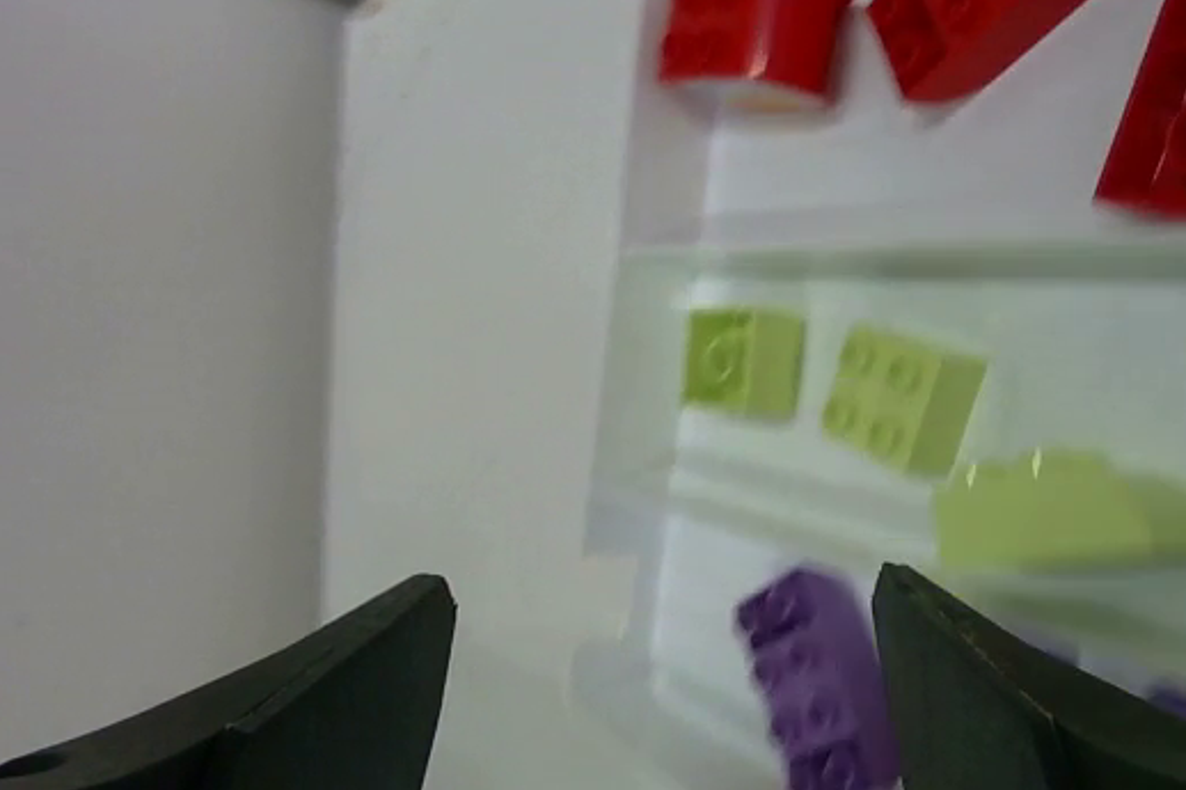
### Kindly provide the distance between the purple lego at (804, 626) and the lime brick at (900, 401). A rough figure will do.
7 centimeters

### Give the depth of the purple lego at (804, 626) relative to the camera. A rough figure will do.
26 centimeters

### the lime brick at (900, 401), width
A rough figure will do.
4 centimeters

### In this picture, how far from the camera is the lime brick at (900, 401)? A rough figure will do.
23 centimeters

